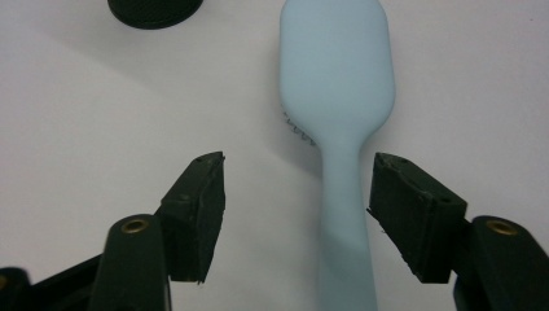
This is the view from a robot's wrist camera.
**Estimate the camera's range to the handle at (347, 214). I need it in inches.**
Roughly 5.7 inches.

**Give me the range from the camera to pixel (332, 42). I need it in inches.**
Somewhere near 6.8 inches.

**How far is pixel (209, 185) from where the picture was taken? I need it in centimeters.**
Around 7.9 centimeters.

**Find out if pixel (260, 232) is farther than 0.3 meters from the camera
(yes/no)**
No.

